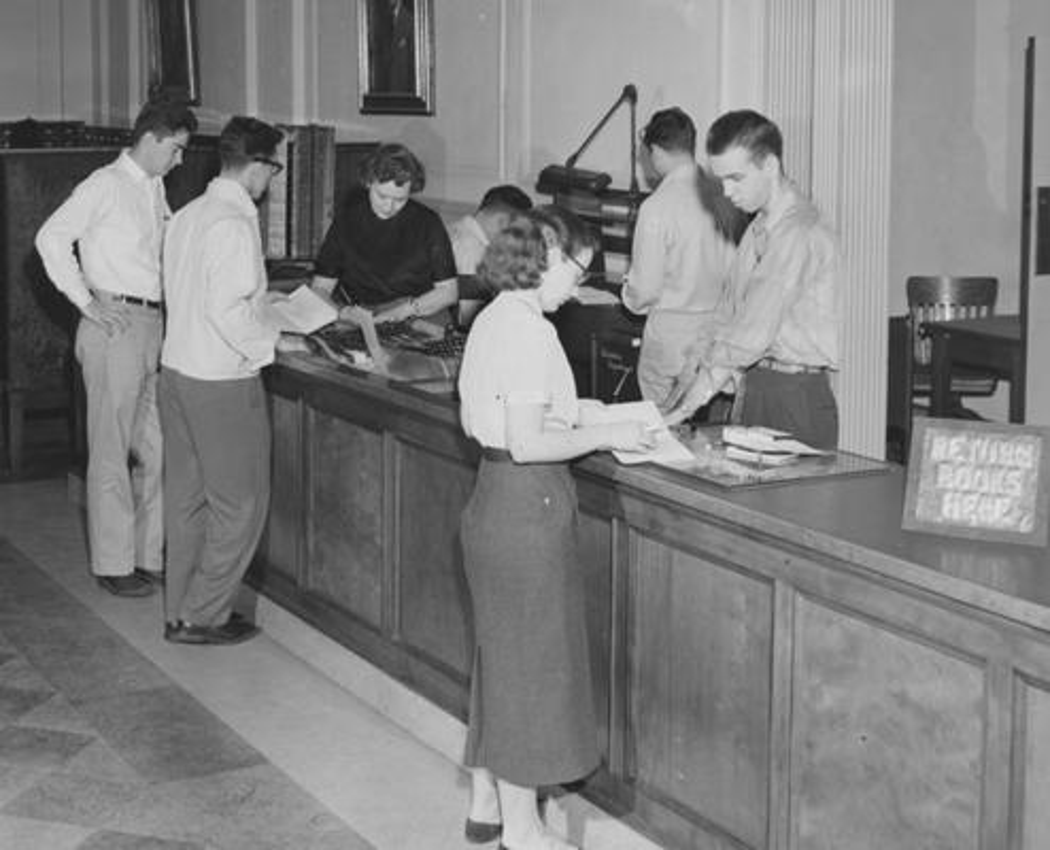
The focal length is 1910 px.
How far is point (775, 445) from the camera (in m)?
4.832
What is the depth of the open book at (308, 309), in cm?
661.3
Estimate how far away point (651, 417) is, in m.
4.707
